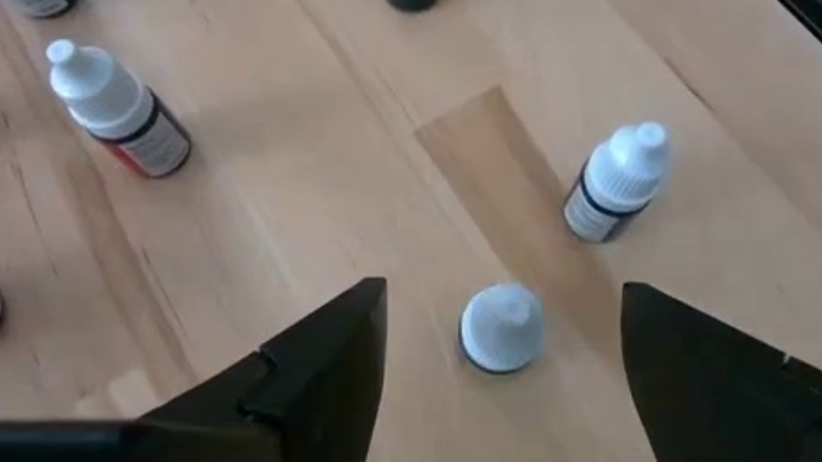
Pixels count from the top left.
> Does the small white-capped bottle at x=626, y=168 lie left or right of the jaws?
right
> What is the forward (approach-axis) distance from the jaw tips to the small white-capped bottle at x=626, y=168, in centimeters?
roughly 2.6 centimeters
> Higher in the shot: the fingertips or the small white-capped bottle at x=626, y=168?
the small white-capped bottle at x=626, y=168
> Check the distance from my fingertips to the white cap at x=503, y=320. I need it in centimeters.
roughly 0.3 centimeters
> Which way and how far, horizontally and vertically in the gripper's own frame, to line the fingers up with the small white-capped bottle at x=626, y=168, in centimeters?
2.6 centimeters right, then 2.1 centimeters up
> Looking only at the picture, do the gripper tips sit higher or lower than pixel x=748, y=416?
higher
